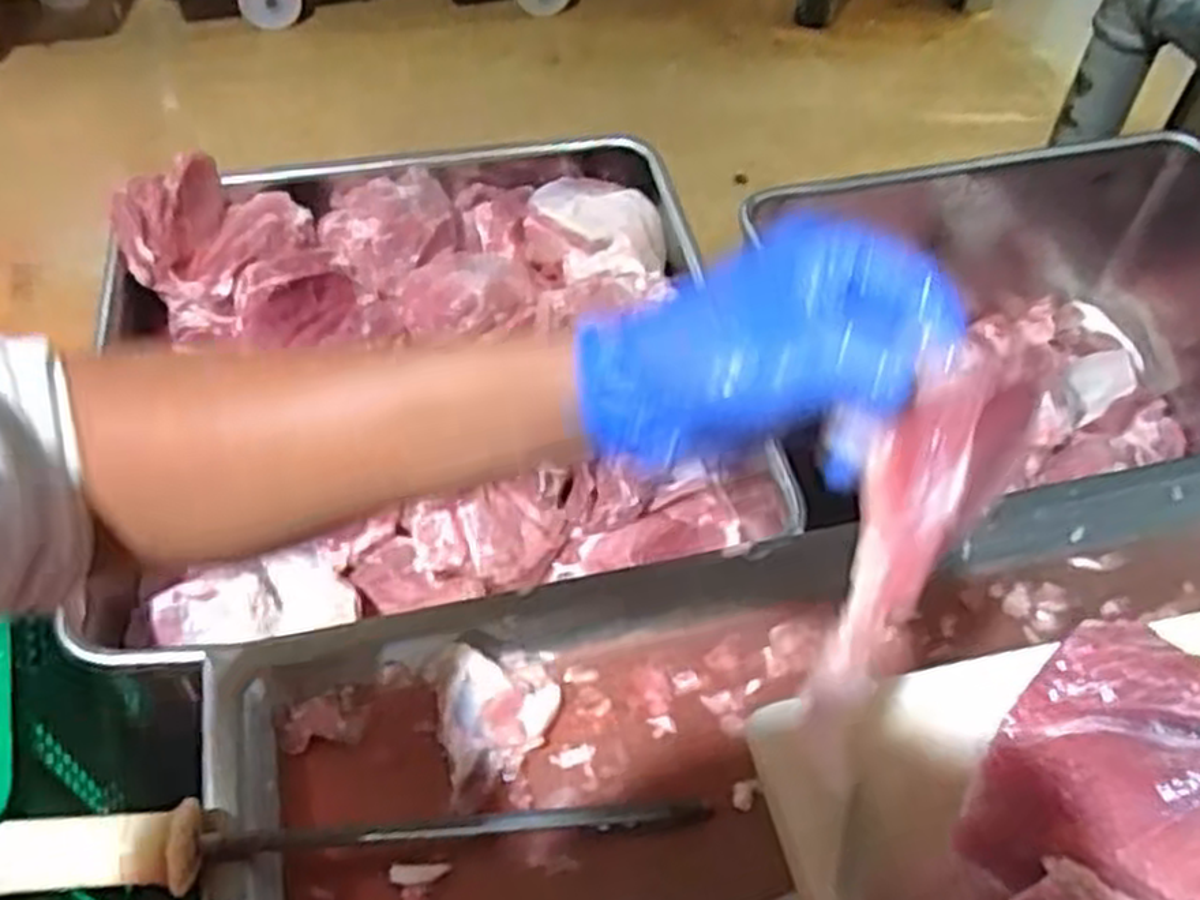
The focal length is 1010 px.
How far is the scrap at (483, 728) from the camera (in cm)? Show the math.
Edges: (465, 642), (466, 814)
Physical size ≈ 11.0 cm
Size in pixels = √((466 - 465)² + (814 - 642)²) = 172 px
Distance = focal length × physical size / size in pixels = 1010 × 11.0 / 172 = 64.6 cm
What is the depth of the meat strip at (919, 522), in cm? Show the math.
Edges: (1026, 353), (804, 688)
Physical size ≈ 13.7 cm
Size in pixels = √((1026 - 804)² + (688 - 353)²) = 402 px
Distance = focal length × physical size / size in pixels = 1010 × 13.7 / 402 = 34.4 cm
